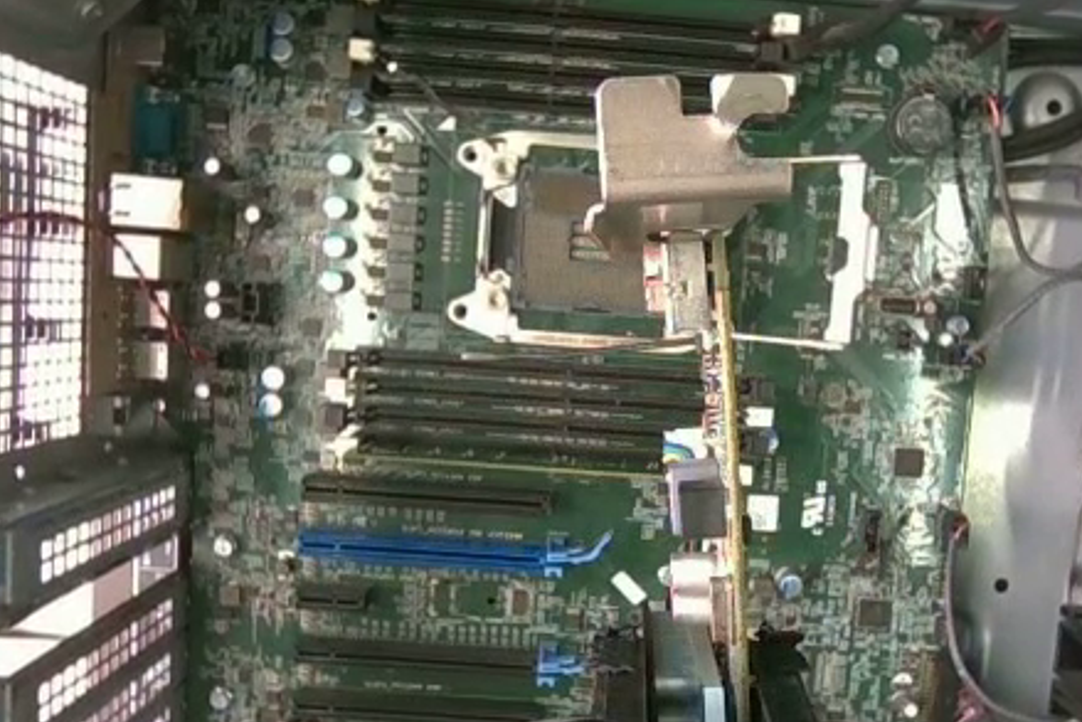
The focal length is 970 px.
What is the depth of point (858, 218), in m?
0.304
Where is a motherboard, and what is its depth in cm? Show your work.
Pixel: (491, 420)
Opposite edges: (187, 390), (962, 436)
Span in the image = sqrt((962 - 187)**2 + (436 - 390)**2) = 776 px
Real span ~ 28.2 cm
Depth = focal length * real span / span in the image = 970 * 28.2 / 776 = 35.2 cm
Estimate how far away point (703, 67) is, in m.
0.342
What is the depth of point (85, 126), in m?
0.305
